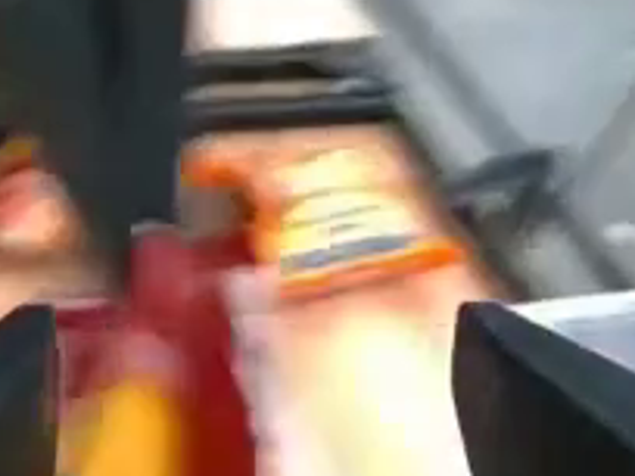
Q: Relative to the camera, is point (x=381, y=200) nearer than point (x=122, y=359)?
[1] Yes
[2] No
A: 2
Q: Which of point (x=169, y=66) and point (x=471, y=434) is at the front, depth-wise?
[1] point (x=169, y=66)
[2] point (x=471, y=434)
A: 2
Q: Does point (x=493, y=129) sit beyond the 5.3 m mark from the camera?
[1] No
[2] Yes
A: 1
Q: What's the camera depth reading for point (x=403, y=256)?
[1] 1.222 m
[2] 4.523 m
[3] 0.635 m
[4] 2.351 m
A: 3
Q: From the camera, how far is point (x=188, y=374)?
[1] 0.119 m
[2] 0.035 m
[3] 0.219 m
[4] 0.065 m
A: 1
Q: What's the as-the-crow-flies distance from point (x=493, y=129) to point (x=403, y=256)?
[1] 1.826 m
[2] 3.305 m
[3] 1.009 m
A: 1
